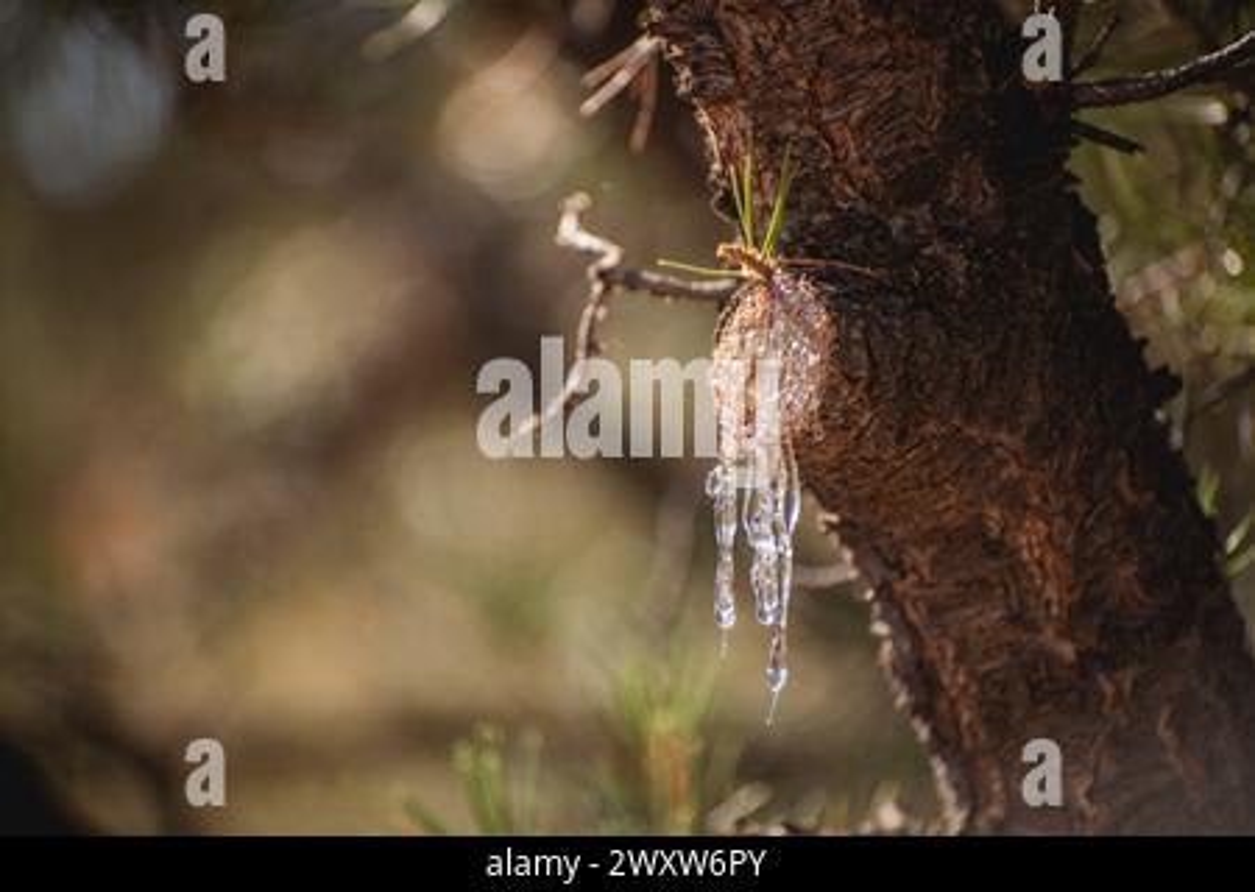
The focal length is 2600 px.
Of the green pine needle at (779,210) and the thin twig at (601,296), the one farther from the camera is the thin twig.
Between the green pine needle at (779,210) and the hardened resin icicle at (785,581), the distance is 11.1 cm.
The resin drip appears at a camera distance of 68.2 cm.
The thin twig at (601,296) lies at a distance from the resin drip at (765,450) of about 12.4 cm.
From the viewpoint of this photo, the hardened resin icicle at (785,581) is 71.5 cm away.
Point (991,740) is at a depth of 79.0 cm.
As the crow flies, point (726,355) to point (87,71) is 43.7 cm.
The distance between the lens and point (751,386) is 68.3 cm.
